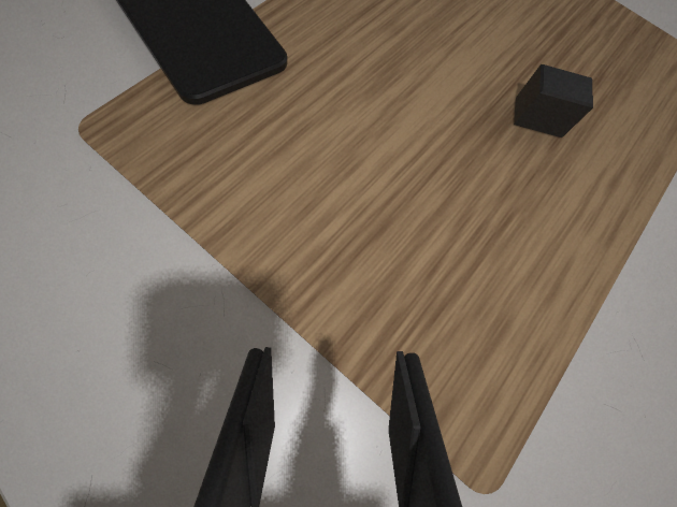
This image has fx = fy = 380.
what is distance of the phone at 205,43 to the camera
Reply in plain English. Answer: It's roughly 24.7 centimeters from the lens.
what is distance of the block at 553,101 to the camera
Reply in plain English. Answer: It's roughly 24.0 centimeters from the lens.
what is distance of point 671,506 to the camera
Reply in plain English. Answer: It's roughly 19.0 centimeters from the lens.
